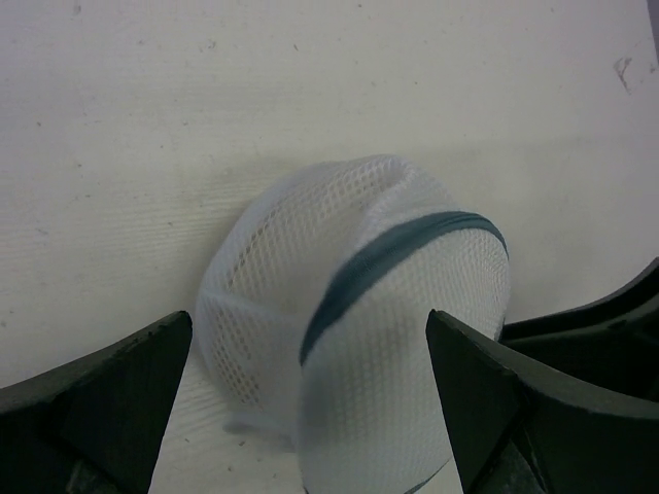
Relative to the camera, is point (501, 82) nearer than point (83, 108)? nope
From where this photo was taken, how far away is point (396, 107) in cm? 32.1 cm
What's the z-distance of point (131, 165) from the camera in cm? 23.0 cm
4 cm: is point (476, 462) farther than that from the camera? yep
camera to point (613, 150) longer than camera to point (547, 276)? yep
